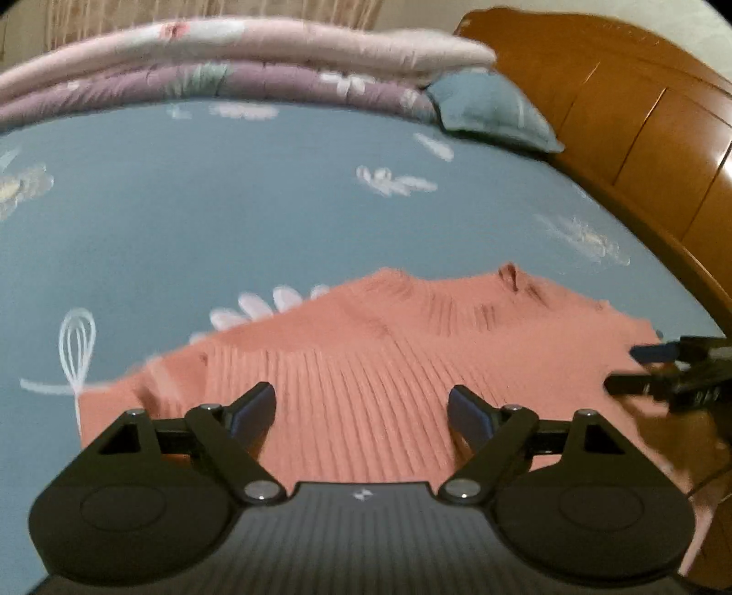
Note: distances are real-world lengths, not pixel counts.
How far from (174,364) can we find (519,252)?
1.217 ft

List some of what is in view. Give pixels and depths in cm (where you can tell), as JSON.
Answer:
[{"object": "blue bed sheet", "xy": [229, 220], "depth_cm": 28.1}, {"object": "wooden headboard", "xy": [639, 137]}, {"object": "salmon-pink ribbed knit sweater", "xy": [393, 365], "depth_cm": 17.9}]

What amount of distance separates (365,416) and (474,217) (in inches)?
13.46

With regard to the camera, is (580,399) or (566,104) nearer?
(580,399)

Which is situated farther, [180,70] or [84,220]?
[180,70]

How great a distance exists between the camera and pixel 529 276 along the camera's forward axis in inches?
11.49

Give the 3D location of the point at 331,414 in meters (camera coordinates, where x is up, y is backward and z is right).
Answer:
(-0.047, -0.150, -0.014)

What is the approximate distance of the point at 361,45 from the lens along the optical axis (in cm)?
67.0

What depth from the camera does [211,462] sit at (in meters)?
0.07

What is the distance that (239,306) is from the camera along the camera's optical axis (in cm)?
21.4

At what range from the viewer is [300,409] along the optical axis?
0.15 m

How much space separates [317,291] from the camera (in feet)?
0.80

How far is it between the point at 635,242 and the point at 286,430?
0.88 metres

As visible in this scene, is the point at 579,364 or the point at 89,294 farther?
the point at 579,364

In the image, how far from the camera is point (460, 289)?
26.8 cm

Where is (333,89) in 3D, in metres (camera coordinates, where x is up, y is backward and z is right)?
(0.543, -0.710, -0.071)

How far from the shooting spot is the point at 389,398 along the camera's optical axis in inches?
6.33

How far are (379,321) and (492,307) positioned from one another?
101mm
